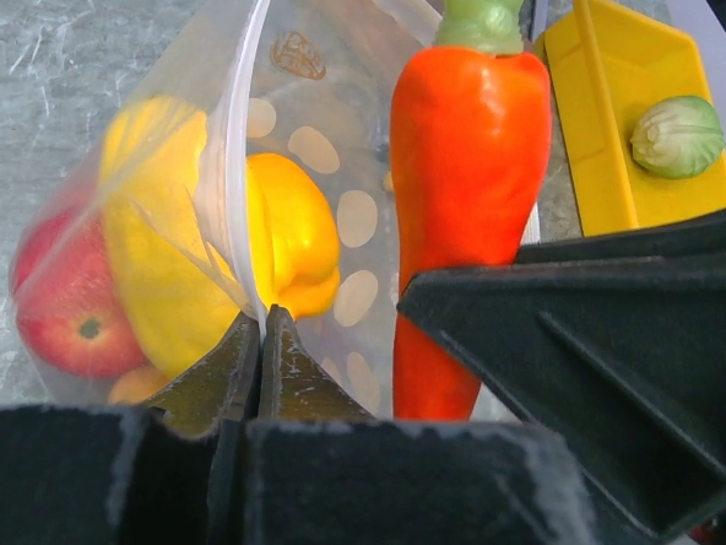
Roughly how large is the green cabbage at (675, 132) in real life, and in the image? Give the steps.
Real size: about 9.7 cm
Edge pixels: (670, 97), (682, 178)
Size in pixels = sqrt((682 - 670)^2 + (178 - 97)^2) = 82 px
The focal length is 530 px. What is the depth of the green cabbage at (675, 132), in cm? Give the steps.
Depth = focal length * real size / size in pixels = 530 * 9.7 / 82 = 62.7 cm
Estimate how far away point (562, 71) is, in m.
0.597
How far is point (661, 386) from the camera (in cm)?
11.8
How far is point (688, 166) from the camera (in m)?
0.615
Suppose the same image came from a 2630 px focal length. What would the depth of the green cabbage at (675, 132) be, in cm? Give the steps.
Depth = focal length * real size / size in pixels = 2630 * 9.7 / 82 = 311.1 cm
